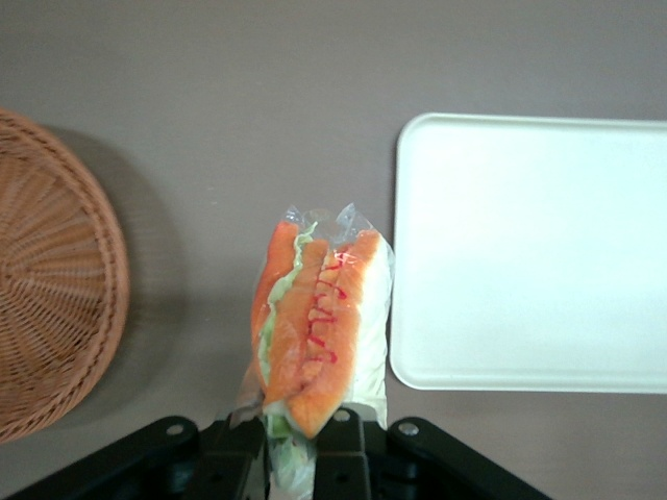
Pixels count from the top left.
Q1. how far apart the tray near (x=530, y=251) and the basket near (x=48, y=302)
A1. about 0.462m

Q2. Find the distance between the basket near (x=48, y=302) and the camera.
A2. about 0.372m

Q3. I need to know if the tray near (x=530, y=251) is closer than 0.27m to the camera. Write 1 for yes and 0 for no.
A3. 0

